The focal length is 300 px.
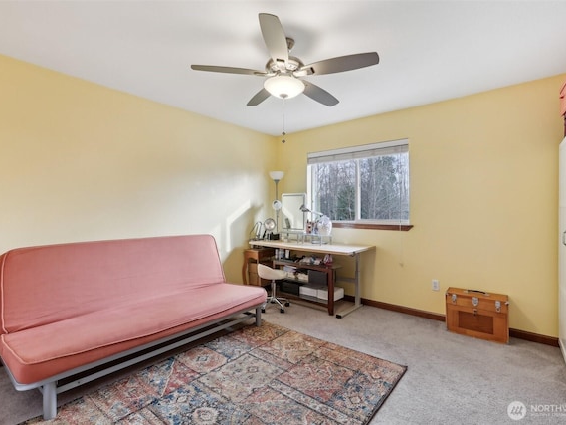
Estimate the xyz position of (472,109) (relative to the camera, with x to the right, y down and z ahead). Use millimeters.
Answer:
(1923, -1037, 3095)

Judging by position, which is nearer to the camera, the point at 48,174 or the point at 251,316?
the point at 48,174

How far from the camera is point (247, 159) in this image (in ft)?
14.5

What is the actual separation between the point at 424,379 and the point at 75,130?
354 centimetres

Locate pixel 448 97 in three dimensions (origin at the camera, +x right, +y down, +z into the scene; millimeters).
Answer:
(1715, -1199, 3175)

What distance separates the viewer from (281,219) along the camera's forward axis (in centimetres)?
474

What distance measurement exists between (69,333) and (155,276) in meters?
0.97

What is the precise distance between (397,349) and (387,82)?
241cm

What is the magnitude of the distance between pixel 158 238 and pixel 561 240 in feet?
11.9

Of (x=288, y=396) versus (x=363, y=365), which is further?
(x=363, y=365)

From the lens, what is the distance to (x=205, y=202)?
385cm

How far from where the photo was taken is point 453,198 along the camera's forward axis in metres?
3.25

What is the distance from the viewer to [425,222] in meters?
3.44

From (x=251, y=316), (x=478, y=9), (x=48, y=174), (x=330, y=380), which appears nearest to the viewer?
(x=478, y=9)

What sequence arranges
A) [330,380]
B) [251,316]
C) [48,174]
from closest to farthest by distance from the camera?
[330,380]
[48,174]
[251,316]

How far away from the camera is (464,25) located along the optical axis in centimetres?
200

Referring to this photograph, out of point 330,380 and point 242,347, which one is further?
point 242,347

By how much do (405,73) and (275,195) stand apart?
2703 mm

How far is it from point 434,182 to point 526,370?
1.86 m

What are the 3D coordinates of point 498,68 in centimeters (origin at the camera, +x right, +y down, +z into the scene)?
(180, -120, 255)

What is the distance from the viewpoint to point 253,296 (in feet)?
9.88

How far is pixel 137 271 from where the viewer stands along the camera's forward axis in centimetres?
284

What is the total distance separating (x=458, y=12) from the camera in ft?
6.15
